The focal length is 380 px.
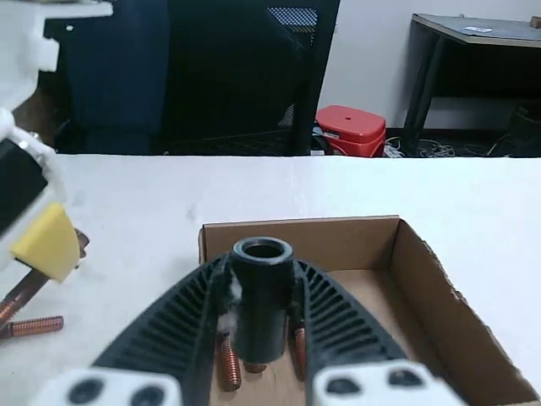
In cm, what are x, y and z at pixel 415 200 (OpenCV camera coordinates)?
(14.4, -0.2, 40.2)

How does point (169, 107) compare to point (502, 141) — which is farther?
point (502, 141)

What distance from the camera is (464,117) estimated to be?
2038mm

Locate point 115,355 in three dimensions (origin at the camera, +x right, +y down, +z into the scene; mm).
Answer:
(-35, 33, 82)

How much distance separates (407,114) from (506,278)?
67.92 inches

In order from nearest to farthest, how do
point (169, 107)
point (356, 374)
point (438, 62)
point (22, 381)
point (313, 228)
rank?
1. point (356, 374)
2. point (22, 381)
3. point (313, 228)
4. point (169, 107)
5. point (438, 62)

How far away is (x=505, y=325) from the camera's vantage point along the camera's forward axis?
10.72 inches

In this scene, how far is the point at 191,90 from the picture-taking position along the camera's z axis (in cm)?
55.8

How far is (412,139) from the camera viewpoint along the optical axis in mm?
1886

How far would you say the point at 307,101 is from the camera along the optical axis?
2.125ft

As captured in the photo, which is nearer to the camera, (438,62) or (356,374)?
(356,374)

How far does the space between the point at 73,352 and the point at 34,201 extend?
0.132 m

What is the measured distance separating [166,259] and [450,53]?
1.810 metres

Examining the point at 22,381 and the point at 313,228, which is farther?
the point at 313,228

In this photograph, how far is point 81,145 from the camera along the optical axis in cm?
48.0

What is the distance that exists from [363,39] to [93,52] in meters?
1.646

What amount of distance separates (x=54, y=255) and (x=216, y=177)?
0.880 ft

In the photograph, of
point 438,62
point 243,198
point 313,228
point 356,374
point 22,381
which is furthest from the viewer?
point 438,62

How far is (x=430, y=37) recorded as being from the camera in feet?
5.607

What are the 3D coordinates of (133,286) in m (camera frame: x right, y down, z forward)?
(-0.106, 0.061, 0.282)

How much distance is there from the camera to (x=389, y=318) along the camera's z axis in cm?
26.8

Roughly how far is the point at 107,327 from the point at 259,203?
0.585ft

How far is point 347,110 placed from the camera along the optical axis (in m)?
1.408
